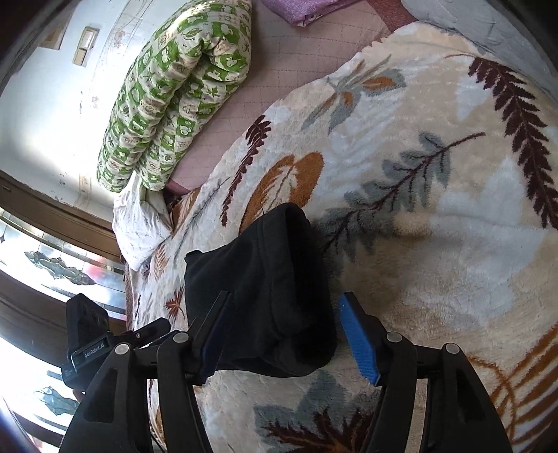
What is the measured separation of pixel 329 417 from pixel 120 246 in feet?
3.077

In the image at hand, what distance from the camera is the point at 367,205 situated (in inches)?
6.50

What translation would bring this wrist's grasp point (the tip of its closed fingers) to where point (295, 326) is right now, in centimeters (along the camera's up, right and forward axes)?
(-1.3, 0.5, -1.4)

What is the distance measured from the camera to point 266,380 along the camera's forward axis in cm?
17.7

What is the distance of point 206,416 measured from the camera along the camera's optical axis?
0.214 m

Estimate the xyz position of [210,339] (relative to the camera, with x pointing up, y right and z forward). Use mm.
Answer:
(-40, -30, 75)

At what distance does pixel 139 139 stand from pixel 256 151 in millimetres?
237

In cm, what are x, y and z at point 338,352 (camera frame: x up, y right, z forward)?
(-8.4, 4.0, 14.2)

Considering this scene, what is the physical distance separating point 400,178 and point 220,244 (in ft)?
0.883

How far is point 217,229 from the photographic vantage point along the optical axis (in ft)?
1.157

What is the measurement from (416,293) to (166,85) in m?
0.388

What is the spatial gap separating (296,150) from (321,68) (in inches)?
7.39

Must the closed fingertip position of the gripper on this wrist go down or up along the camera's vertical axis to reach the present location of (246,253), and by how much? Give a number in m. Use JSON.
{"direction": "up", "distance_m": 0.025}

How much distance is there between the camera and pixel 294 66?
11.22 inches

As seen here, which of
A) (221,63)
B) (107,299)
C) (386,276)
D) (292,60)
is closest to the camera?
(386,276)

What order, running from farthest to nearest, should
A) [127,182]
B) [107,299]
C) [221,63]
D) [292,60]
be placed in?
[107,299], [127,182], [292,60], [221,63]

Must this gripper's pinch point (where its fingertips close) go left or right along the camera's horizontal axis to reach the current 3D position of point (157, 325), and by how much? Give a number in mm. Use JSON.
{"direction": "left", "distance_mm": 138}

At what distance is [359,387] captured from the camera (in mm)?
118

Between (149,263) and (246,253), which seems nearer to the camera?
(246,253)

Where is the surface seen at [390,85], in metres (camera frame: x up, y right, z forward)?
(0.179, 0.122, 0.179)

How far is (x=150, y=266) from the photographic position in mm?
663

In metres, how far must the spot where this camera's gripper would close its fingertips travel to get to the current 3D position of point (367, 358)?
0.068

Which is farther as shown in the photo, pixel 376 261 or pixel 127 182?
pixel 127 182

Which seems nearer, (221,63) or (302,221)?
(302,221)

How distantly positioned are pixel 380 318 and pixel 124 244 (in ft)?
2.769

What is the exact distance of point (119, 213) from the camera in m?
0.689

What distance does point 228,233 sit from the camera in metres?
0.318
